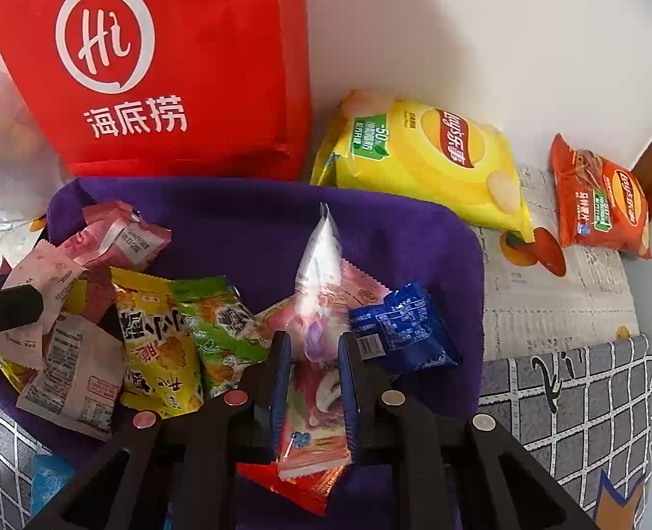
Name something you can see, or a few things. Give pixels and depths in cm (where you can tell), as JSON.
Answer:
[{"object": "purple cloth-lined tray", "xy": [406, 234], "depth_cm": 18.9}, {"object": "long candy stick pack", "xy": [317, 347]}]

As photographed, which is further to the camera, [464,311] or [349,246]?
[349,246]

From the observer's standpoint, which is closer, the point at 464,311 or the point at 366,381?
the point at 366,381

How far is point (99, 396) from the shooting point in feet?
0.410

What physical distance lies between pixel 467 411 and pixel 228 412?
11.6 centimetres

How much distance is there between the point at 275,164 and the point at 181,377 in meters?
0.140

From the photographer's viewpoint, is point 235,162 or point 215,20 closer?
point 215,20

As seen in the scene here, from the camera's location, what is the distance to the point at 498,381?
0.160m

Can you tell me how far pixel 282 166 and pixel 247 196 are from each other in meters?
0.031

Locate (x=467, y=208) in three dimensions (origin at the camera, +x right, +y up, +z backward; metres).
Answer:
(0.105, 0.042, -0.203)

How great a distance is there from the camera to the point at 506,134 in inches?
10.02

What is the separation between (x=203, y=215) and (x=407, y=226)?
14.4 cm

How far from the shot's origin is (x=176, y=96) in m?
0.140

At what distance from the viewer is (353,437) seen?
6.5 centimetres

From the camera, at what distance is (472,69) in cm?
20.5

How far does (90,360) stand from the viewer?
0.128 metres

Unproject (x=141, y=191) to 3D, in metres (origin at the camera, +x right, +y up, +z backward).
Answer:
(-0.144, 0.058, -0.198)

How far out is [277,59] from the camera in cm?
12.1
